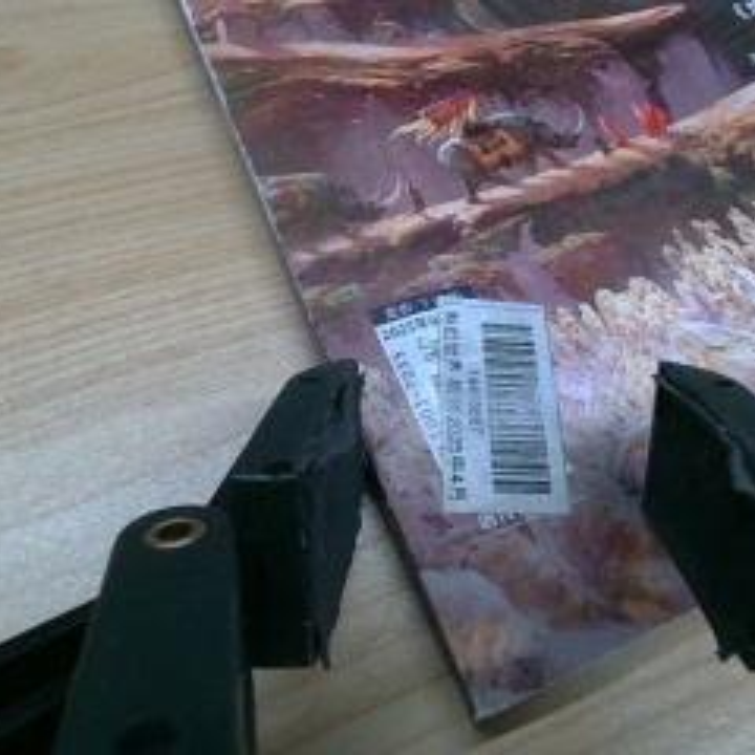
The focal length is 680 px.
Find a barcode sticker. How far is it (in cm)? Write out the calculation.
Position in the image: (498, 397)
Edges: (441, 407), (555, 407)
Size in pixels = 555 - 441 = 114 px
Real size ≈ 1.7 cm
Depth = focal length * real size / size in pixels = 680 * 1.7 / 114 = 10.1 cm
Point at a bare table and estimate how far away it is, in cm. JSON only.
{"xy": [11, 237], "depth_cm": 12.0}
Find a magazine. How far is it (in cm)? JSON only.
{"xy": [721, 237], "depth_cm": 13.5}
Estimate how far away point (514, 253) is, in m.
0.12
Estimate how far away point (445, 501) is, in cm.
9.6
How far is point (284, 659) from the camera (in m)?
0.07
